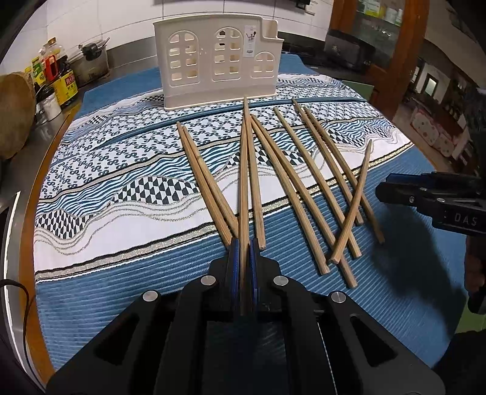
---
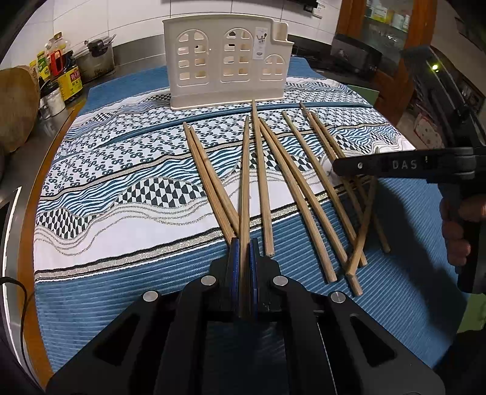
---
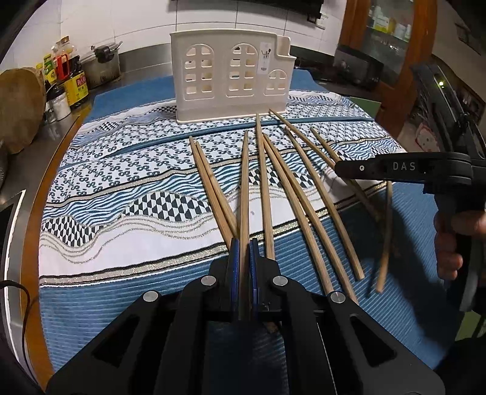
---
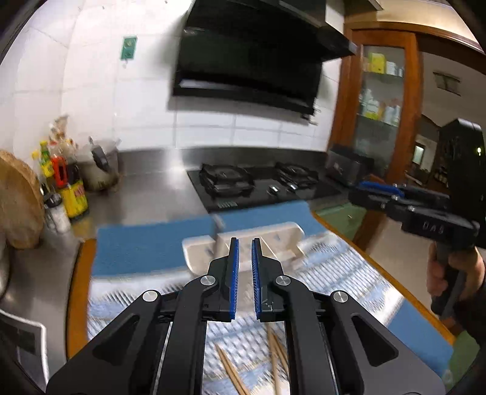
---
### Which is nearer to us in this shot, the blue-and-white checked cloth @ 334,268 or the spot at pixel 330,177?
the blue-and-white checked cloth @ 334,268

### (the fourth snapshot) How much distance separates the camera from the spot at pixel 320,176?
about 45.9 inches

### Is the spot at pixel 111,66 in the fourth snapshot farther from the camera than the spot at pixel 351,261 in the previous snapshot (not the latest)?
yes

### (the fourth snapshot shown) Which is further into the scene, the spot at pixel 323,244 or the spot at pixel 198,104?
the spot at pixel 198,104

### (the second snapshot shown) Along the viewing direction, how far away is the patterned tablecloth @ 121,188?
about 6.2 inches

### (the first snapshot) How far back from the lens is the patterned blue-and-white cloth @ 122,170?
about 6.8 inches

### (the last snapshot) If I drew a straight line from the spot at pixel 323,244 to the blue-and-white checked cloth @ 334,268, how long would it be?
about 3.7 inches

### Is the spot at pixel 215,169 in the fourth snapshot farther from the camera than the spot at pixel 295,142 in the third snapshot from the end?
yes

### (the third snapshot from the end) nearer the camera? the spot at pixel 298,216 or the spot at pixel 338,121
the spot at pixel 298,216

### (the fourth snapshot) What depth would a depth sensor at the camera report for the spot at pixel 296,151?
about 49.5 inches

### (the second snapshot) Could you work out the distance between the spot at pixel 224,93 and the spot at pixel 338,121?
about 7.7 inches

